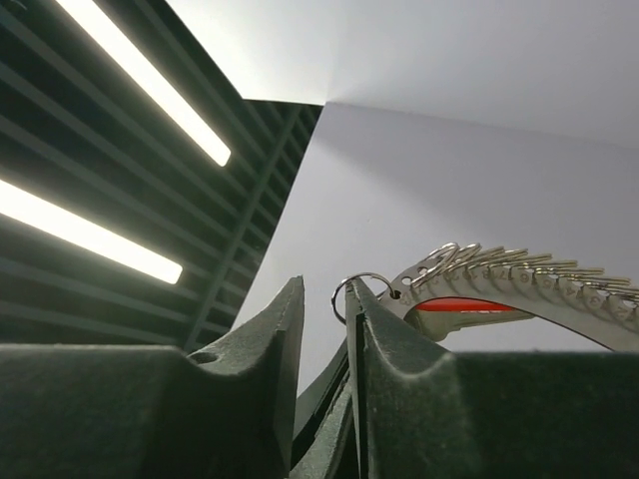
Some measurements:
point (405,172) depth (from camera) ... 89.0 cm
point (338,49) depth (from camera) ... 78.7 cm
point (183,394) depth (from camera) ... 4.2 cm
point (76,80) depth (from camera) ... 144.0 cm
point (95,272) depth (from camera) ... 175.6 cm
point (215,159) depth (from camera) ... 218.8 cm
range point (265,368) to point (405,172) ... 86.0 cm
